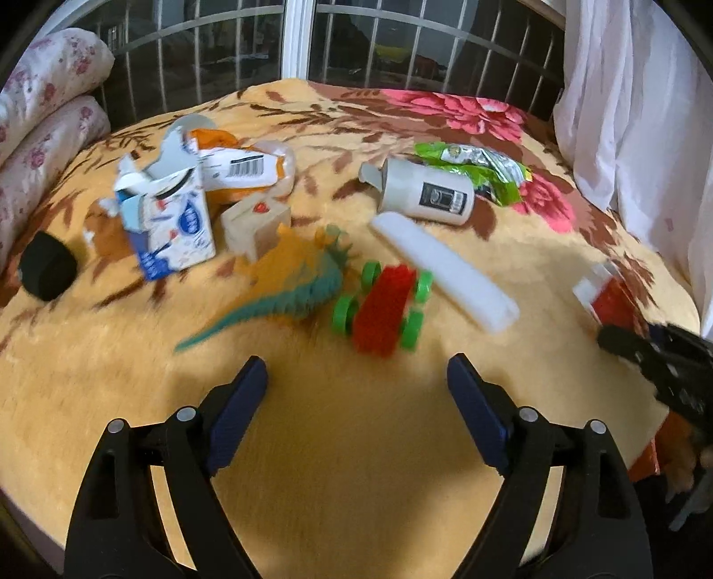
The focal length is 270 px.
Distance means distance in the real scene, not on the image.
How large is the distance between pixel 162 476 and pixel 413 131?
1.558ft

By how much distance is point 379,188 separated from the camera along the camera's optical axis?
21.1 cm

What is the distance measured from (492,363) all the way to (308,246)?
4.44 inches

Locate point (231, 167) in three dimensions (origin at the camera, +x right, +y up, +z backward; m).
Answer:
(-0.100, 0.096, -0.184)

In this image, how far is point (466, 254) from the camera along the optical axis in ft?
0.710

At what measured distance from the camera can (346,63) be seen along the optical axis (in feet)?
1.657

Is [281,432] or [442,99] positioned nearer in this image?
[281,432]

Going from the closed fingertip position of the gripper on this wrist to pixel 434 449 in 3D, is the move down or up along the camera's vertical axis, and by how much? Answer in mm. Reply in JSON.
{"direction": "down", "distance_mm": 30}

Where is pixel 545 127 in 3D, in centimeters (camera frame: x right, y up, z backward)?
(51.4, 45.0, -52.4)

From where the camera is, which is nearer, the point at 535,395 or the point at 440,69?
the point at 535,395

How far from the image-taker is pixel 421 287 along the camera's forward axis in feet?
0.476

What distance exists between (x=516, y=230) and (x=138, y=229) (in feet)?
1.071

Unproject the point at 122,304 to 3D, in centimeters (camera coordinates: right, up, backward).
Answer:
(-15.4, -0.9, -12.9)

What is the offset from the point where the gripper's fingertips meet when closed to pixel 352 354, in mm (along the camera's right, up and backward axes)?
(-3, 5, 6)

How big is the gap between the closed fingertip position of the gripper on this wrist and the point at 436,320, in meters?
0.048

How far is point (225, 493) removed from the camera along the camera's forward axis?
0.074 meters

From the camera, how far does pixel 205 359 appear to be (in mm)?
113

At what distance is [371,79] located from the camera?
550 mm

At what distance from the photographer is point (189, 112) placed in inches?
14.52

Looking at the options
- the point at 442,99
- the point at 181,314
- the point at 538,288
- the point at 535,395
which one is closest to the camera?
the point at 535,395

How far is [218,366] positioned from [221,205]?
0.136 meters

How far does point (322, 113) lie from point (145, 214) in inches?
13.68

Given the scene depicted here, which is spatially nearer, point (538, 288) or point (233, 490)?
point (233, 490)

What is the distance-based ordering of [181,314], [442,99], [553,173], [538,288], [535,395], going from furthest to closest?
[442,99] > [553,173] > [538,288] > [181,314] > [535,395]

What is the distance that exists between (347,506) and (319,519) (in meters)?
0.012

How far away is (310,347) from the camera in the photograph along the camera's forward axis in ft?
0.412

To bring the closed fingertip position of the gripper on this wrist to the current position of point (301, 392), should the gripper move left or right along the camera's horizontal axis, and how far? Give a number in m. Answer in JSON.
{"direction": "left", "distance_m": 0.024}
